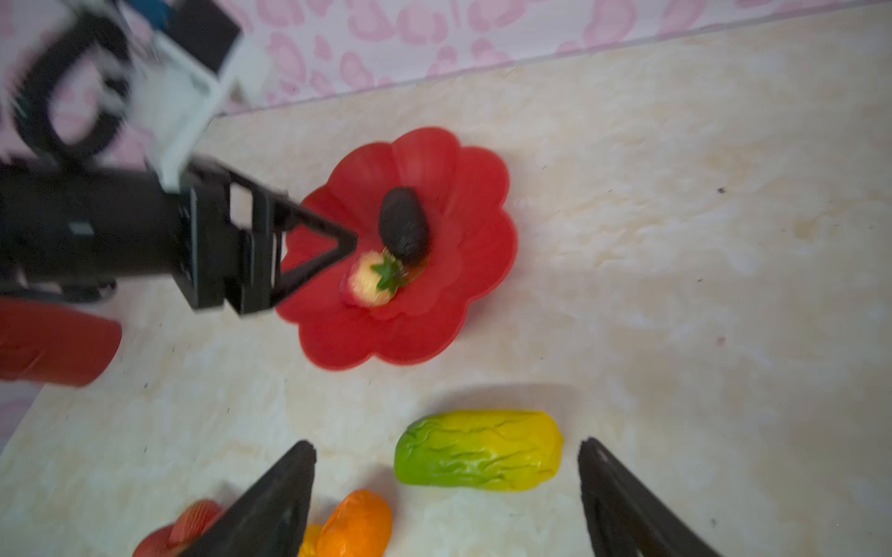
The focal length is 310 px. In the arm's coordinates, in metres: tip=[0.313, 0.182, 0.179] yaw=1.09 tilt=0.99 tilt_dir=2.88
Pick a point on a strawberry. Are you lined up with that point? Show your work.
Strawberry: at (376, 277)
Going straight down, the gripper lands at: (503, 457)
Error right in the picture ≈ -0.103 m
Error up in the picture ≈ 0.139 m
Picture right, in the arm's axes = (cos(yaw), sin(yaw)) = (cos(1.09), sin(1.09)) = (0.462, 0.887)
Picture up, in the arm's axes = (-sin(yaw), cos(yaw)) = (-0.887, 0.462)
Move = error right × picture right + error up × picture up = -0.103 × (0.462, 0.887) + 0.139 × (-0.887, 0.462) = (-0.171, -0.027) m
New position = tip + move = (0.313, 0.182) + (-0.171, -0.027) = (0.142, 0.155) m
Distance to move = √((-0.171)² + (-0.027)²) = 0.173 m
Lined up (within 0.02 m)? 0.173 ≥ 0.02, so no
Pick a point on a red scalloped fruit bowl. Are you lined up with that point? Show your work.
Red scalloped fruit bowl: at (456, 177)
Going straight down, the gripper lands at: (503, 457)
Error right in the picture ≈ -0.026 m
Error up in the picture ≈ 0.247 m
Picture right, in the arm's axes = (cos(yaw), sin(yaw)) = (cos(1.09), sin(1.09)) = (0.462, 0.887)
Picture up, in the arm's axes = (-sin(yaw), cos(yaw)) = (-0.887, 0.462)
Move = error right × picture right + error up × picture up = -0.026 × (0.462, 0.887) + 0.247 × (-0.887, 0.462) = (-0.231, 0.091) m
New position = tip + move = (0.313, 0.182) + (-0.231, 0.091) = (0.082, 0.273) m
Distance to move = √((-0.231)² + 0.091²) = 0.248 m
Lined up (within 0.02 m)? 0.248 ≥ 0.02, so no
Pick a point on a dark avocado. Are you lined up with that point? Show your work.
Dark avocado: at (404, 229)
Going straight down, the gripper lands at: (503, 457)
Error right in the picture ≈ -0.077 m
Error up in the picture ≈ 0.184 m
Picture right, in the arm's axes = (cos(yaw), sin(yaw)) = (cos(1.09), sin(1.09)) = (0.462, 0.887)
Picture up, in the arm's axes = (-sin(yaw), cos(yaw)) = (-0.887, 0.462)
Move = error right × picture right + error up × picture up = -0.077 × (0.462, 0.887) + 0.184 × (-0.887, 0.462) = (-0.199, 0.017) m
New position = tip + move = (0.313, 0.182) + (-0.199, 0.017) = (0.114, 0.199) m
Distance to move = √((-0.199)² + 0.017²) = 0.200 m
Lined up (within 0.02 m)? 0.200 ≥ 0.02, so no
